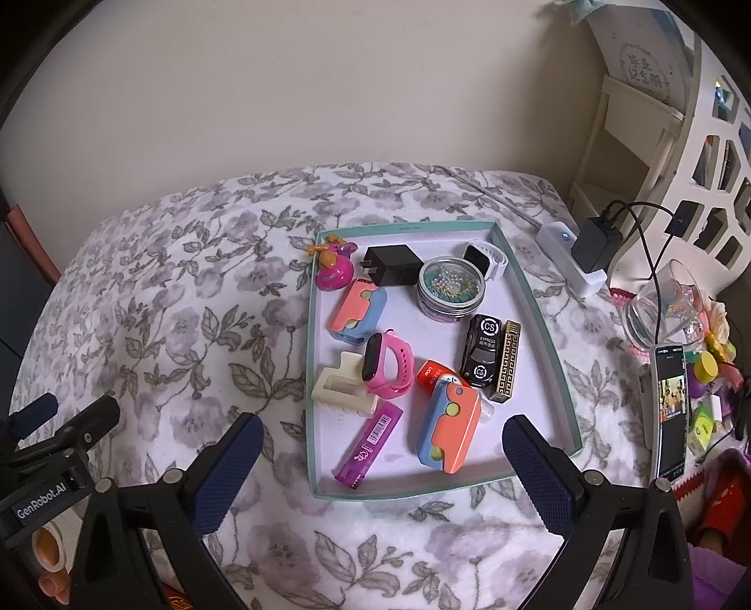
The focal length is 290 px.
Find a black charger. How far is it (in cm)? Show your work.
Position in the image: (392, 265)
Endpoints: (361, 266), (422, 264)
Apparent span = √((422 − 361)² + (266 − 264)²) = 61 px
True span ≈ 6.4 cm
Depth = focal length × true span / apparent span = 290 × 6.4 / 61 = 30.4 cm
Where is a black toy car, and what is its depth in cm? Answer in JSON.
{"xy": [484, 357], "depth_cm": 24.7}
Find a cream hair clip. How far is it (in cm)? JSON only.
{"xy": [341, 387], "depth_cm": 23.5}
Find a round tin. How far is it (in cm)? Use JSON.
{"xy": [451, 289], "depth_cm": 28.0}
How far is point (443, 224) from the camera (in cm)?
34.3
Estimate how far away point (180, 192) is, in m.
0.522
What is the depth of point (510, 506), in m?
0.197
